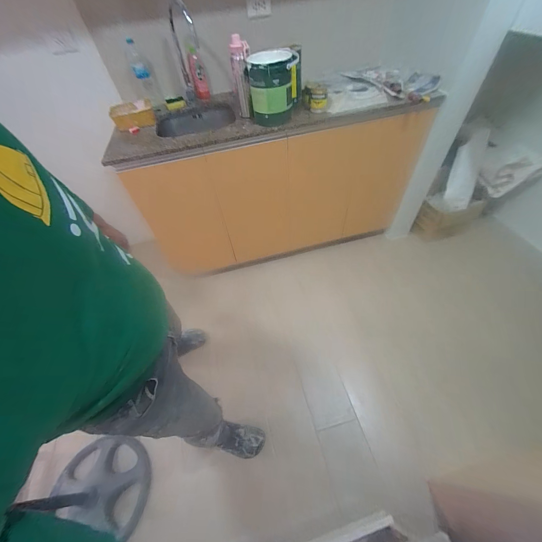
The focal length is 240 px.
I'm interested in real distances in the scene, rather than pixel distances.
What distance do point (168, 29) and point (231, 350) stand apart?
1.55 metres

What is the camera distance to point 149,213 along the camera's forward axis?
1316mm

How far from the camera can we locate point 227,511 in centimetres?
92.4

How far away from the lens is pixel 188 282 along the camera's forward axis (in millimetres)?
1531

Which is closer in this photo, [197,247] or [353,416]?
[353,416]

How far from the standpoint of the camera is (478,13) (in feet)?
3.66

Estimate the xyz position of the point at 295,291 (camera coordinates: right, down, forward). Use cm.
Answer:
(16.3, 13.1, 157.1)

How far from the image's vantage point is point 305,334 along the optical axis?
1442 millimetres

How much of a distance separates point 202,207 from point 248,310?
0.68 metres

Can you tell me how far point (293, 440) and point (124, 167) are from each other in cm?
138.8

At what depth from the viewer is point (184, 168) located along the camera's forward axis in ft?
3.83

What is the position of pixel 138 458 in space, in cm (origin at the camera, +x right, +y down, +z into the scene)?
(-58.1, 82.6, 105.5)

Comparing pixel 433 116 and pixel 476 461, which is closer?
pixel 476 461

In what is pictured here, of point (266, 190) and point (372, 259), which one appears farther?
point (372, 259)

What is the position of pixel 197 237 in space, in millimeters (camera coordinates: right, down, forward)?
(-439, -201, 1432)

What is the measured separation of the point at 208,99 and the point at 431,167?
4.244ft

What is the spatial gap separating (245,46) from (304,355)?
141.7cm

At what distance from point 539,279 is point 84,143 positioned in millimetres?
2199

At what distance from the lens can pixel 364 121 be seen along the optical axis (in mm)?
1040

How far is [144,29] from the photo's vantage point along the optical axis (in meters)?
1.00

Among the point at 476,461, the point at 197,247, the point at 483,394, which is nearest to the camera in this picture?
the point at 476,461

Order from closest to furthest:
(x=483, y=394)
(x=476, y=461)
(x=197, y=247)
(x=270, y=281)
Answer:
(x=476, y=461) → (x=483, y=394) → (x=197, y=247) → (x=270, y=281)

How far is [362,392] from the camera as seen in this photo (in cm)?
119.4
